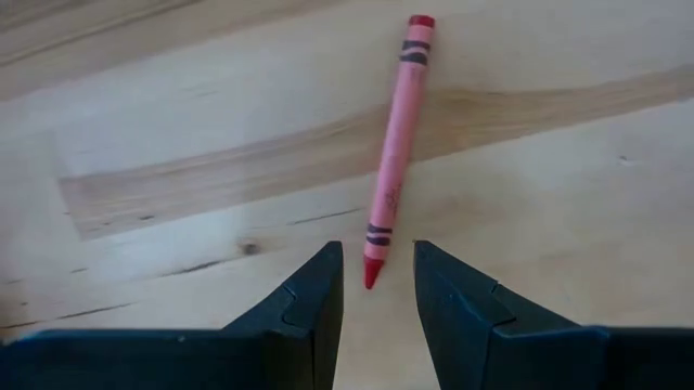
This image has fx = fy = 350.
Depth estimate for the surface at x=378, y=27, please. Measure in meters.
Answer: around 0.114 m
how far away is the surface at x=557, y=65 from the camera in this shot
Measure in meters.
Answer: around 0.113 m
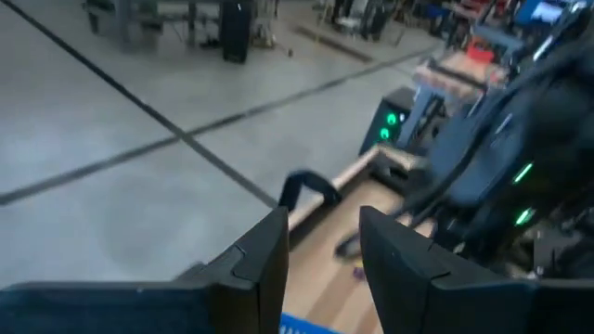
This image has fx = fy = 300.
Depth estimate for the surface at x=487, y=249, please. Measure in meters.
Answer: around 0.261 m
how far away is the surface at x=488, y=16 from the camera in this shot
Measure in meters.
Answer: around 2.534 m
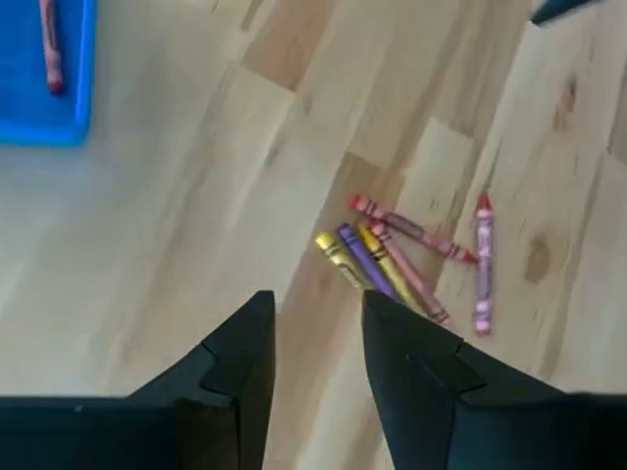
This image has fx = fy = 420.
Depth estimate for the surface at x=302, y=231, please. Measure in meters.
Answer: around 0.256 m
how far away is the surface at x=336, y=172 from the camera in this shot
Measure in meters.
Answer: around 0.267 m
